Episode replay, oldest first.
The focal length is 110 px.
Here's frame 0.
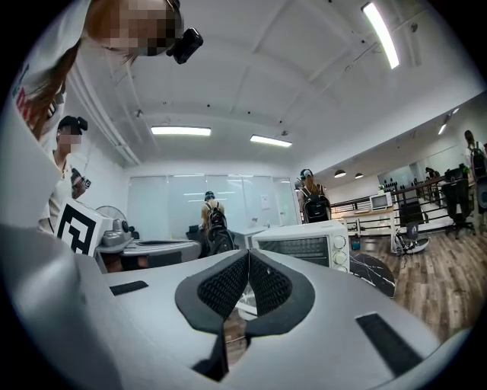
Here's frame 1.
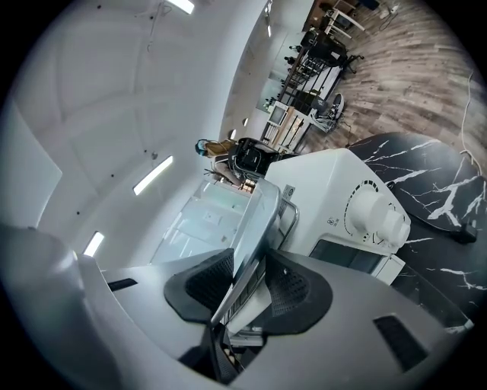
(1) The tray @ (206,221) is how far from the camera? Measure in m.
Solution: 3.1 meters or so.
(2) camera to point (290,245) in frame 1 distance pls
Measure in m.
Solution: Its depth is about 0.1 meters.
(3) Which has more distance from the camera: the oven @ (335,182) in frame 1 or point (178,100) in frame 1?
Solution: That would be point (178,100) in frame 1.
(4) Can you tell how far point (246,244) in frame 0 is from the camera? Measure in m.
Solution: Its depth is about 2.2 meters.
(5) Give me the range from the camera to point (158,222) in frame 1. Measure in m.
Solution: It's 2.6 meters away.
